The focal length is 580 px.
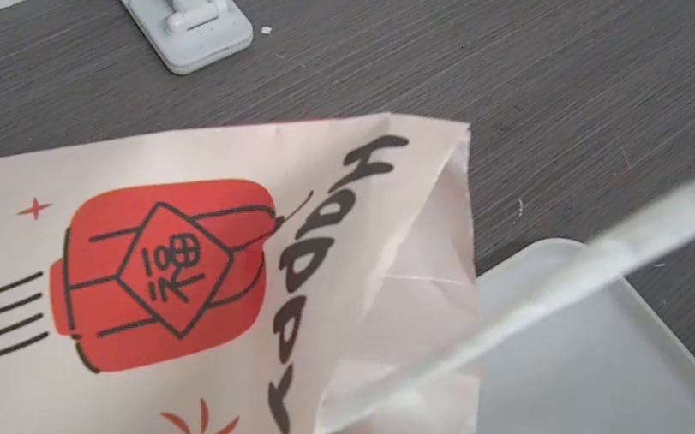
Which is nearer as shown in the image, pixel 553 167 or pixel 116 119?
pixel 116 119

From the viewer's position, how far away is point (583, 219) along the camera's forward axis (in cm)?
39.0

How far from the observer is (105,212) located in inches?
6.89

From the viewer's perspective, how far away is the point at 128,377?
0.145 meters

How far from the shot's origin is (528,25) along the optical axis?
1.557ft

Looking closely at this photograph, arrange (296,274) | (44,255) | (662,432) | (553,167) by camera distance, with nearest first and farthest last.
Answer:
(296,274) → (44,255) → (662,432) → (553,167)

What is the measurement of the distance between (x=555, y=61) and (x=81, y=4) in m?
0.343

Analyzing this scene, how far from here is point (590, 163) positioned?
1.363ft

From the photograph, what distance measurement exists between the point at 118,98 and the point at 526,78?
11.19 inches

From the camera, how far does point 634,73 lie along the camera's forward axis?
0.469 meters

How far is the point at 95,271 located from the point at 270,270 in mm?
61

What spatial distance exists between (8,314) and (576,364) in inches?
11.40

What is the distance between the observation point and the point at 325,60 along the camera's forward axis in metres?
0.420

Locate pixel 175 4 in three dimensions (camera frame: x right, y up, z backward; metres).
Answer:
(-0.116, 0.130, -0.389)

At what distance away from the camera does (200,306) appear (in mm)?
151

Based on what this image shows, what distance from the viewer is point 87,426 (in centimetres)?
14.0

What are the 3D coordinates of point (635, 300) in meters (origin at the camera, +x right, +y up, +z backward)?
(0.164, -0.048, -0.354)

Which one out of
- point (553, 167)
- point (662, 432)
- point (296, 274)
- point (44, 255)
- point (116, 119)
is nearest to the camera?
point (296, 274)

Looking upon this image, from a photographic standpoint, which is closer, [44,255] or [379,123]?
[379,123]

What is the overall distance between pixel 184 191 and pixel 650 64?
0.417 meters

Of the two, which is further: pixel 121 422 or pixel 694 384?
pixel 694 384

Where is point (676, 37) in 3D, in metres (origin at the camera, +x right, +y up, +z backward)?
(0.246, 0.123, -0.497)

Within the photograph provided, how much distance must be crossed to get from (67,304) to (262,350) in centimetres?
7.2
